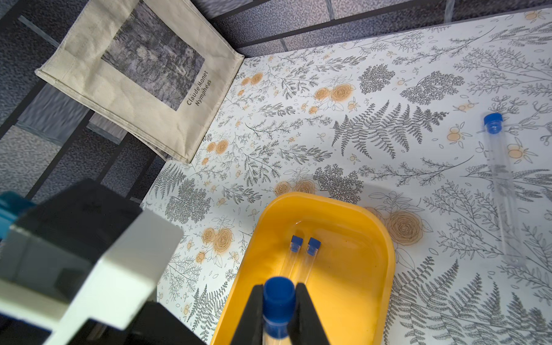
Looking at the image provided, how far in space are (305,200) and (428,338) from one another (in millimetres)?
176

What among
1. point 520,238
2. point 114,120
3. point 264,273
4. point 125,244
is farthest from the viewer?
point 114,120

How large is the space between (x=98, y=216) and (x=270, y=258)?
248 millimetres

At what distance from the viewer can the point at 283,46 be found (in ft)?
1.897

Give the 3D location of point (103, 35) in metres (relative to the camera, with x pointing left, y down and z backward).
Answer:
(0.345, -0.256, -0.420)

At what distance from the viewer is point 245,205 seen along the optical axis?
0.387 m

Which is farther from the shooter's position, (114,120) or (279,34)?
(279,34)

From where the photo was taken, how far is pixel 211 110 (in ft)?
1.889

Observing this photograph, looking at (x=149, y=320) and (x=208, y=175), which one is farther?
(x=208, y=175)

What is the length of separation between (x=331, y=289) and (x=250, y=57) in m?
0.652

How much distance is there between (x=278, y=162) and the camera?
39.4cm

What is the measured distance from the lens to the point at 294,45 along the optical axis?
0.556m

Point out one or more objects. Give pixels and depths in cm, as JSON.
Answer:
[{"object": "table", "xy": [361, 104], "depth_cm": 35.9}]

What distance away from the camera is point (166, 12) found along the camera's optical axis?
1.666 feet

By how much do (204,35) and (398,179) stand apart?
1.924ft

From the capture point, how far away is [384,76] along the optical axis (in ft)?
1.184

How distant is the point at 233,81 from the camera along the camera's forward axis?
61.6 centimetres

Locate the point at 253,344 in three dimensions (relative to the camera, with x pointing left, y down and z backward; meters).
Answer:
(0.007, 0.049, -0.061)
